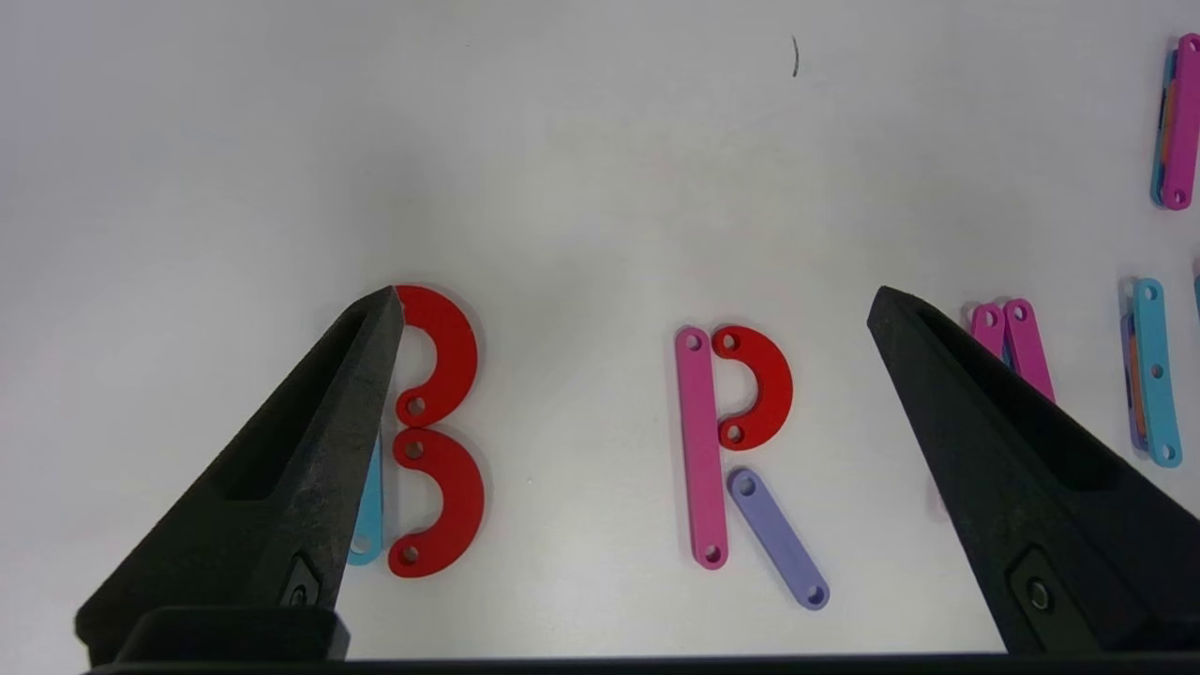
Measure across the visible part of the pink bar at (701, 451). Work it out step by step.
Actual size ≈ 13.2 cm
Edges: (690, 326), (712, 568)
Size in pixels = √((712 - 690)² + (568 - 326)²) = 243 px
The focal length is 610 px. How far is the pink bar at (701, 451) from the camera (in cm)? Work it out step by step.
Depth = focal length × actual size / size in pixels = 610 × 13.2 / 243 = 33.1 cm
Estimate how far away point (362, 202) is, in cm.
31.9
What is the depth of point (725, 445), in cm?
33.3
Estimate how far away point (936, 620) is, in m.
0.346
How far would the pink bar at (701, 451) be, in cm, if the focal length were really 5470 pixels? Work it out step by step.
Depth = focal length × actual size / size in pixels = 5470 × 13.2 / 243 = 297.1 cm
